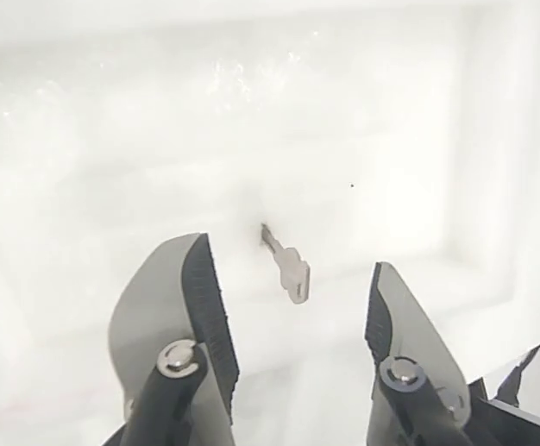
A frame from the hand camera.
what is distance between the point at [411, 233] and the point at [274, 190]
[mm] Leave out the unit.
79
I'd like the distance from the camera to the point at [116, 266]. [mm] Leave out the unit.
190
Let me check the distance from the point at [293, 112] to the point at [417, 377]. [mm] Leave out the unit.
132
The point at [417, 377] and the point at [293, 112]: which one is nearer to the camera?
point at [417, 377]
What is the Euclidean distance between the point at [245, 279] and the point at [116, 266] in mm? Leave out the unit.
60
